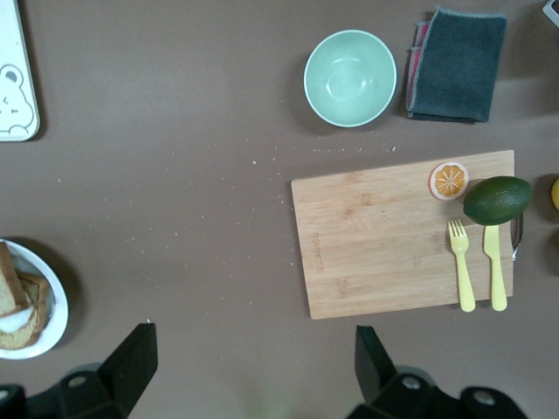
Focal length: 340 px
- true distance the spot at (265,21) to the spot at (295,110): 5.1 inches
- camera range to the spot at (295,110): 19.7 inches
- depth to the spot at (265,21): 18.7 inches
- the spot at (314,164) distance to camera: 20.3 inches
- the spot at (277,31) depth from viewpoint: 18.7 inches
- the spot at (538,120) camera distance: 19.1 inches
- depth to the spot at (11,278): 20.7 inches
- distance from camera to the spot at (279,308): 22.7 inches
